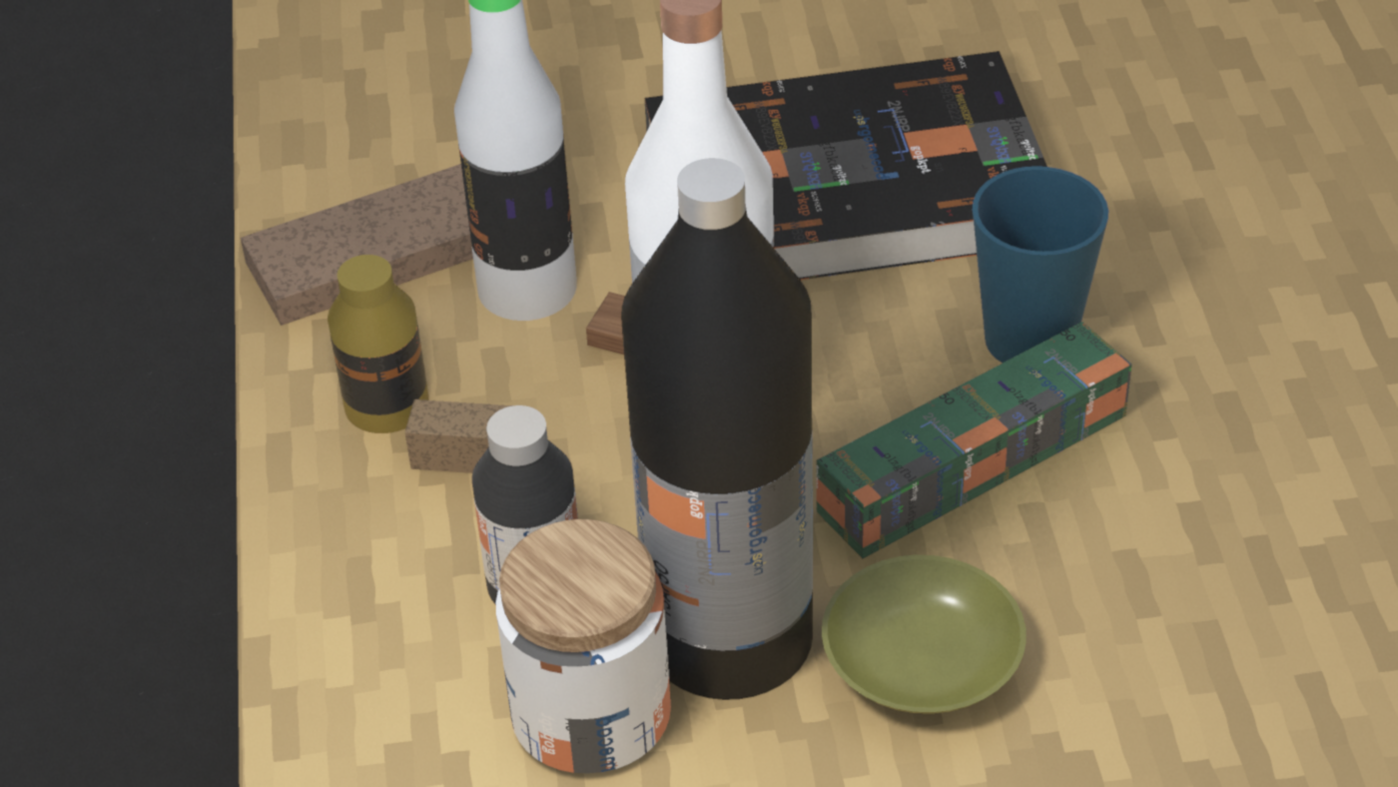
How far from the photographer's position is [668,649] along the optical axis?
1302 millimetres

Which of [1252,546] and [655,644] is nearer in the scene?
[655,644]

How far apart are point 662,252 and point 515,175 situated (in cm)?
30.9

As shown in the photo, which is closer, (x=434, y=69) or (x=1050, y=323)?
(x=1050, y=323)

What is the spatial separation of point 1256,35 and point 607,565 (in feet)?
2.279

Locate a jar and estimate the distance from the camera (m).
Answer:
[583, 646], 1.209 m

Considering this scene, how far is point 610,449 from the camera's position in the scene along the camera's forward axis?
1.440 m

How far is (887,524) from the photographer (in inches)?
53.88

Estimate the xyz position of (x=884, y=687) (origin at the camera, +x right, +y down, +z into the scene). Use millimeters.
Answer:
(95, 151, 1307)

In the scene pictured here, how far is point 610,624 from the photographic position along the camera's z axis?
120.7 centimetres

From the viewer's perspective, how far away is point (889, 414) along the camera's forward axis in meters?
1.452

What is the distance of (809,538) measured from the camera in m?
1.270

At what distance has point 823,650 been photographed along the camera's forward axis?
1.332 meters

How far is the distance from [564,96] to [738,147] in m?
0.405

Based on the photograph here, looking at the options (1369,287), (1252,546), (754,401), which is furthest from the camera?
(1369,287)

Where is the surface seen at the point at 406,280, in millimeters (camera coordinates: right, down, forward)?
(-177, -69, 1544)

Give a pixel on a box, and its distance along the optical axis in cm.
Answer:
(447, 434), 141.1 cm

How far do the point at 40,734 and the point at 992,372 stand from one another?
1.063 m

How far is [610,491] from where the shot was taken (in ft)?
4.650
